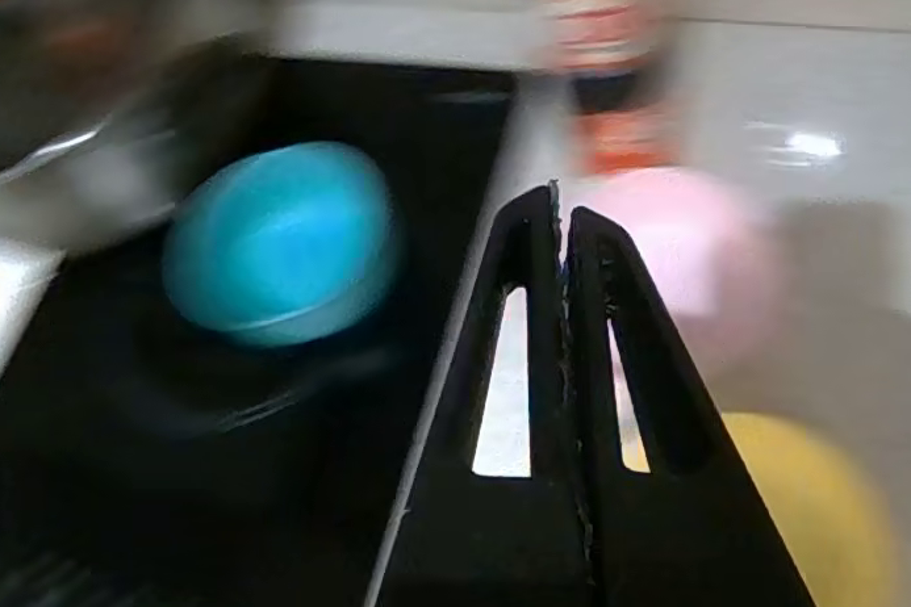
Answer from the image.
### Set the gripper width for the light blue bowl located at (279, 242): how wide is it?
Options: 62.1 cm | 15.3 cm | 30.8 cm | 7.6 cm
15.3 cm

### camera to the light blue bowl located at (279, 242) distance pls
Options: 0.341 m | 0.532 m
0.532 m

